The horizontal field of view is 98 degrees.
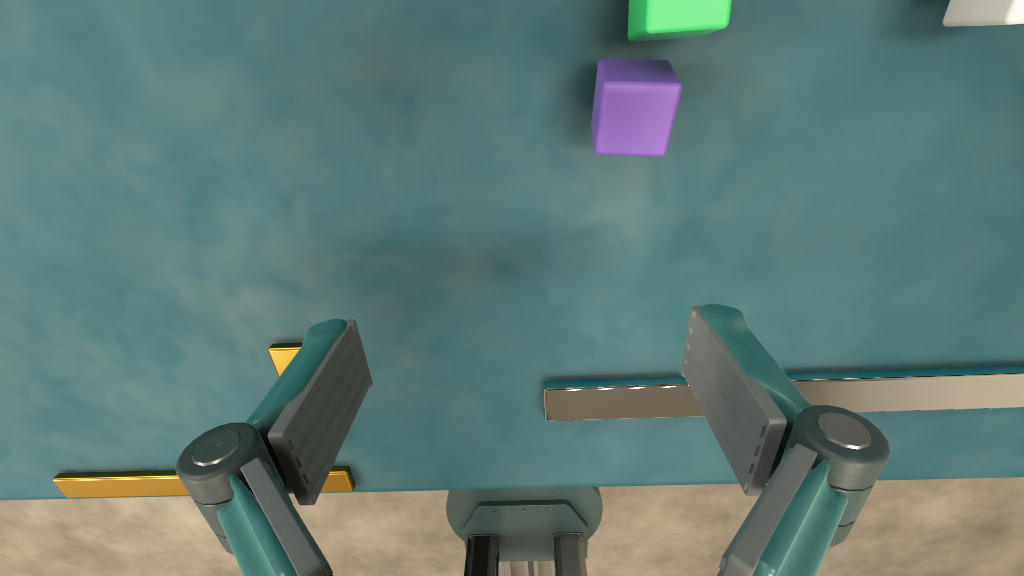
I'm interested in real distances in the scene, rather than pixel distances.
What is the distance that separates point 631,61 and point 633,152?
3.5 centimetres

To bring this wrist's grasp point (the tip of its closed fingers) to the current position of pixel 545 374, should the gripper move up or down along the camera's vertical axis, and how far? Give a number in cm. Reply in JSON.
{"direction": "down", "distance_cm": 3.7}

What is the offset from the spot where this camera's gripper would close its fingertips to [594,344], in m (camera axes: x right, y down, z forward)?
(0.046, 0.017, 0.131)

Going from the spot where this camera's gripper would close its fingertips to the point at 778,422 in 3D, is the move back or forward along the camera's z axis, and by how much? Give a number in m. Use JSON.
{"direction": "back", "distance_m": 0.046}

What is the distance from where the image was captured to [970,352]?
0.26 metres

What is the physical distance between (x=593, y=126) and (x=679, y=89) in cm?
3.7

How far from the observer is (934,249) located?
23.3 centimetres

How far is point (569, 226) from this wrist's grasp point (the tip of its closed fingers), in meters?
0.11

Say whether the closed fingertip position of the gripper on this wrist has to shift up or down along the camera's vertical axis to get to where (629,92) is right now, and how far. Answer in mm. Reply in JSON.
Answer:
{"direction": "up", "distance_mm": 86}

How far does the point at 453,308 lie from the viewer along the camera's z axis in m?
0.26

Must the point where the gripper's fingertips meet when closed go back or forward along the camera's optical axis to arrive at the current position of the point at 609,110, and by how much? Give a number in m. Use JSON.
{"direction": "forward", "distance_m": 0.028}

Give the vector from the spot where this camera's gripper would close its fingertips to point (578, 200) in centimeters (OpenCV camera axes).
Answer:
(3.0, -6.1, 8.8)

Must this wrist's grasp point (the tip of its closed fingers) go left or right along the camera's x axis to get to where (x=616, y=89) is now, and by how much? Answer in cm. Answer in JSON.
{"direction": "right", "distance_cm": 3.4}

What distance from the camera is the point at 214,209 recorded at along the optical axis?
229mm

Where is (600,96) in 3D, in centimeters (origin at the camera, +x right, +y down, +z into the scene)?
(3.2, -7.0, 16.2)

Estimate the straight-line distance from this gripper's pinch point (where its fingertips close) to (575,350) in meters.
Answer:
0.14

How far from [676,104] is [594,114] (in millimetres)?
33

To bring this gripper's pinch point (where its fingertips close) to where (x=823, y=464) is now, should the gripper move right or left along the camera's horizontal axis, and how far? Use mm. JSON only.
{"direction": "right", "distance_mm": 53}

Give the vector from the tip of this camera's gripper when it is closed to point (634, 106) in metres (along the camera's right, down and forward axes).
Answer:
(0.041, -0.083, 0.026)

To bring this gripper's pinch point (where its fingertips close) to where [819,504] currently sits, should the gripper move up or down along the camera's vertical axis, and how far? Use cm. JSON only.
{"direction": "down", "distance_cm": 2.1}
